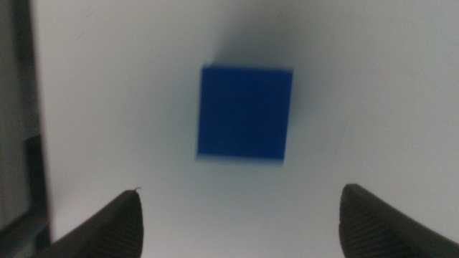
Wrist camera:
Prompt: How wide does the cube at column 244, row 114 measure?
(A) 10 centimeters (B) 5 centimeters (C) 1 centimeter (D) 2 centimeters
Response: (B) 5 centimeters

